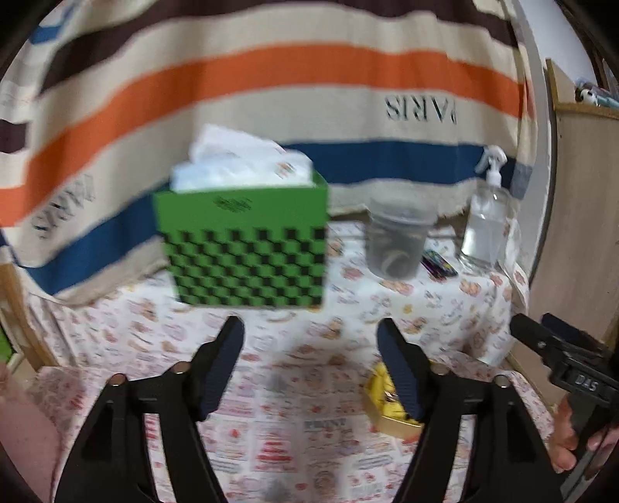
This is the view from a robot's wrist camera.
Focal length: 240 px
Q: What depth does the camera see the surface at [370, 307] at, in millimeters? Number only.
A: 299
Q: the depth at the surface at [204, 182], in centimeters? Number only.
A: 22.3
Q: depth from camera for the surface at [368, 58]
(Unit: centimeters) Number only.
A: 22.8
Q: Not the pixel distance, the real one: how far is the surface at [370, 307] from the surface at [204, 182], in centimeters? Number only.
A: 25.0
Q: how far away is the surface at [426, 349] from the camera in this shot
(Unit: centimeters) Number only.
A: 35.0
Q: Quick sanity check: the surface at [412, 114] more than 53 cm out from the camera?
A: No.
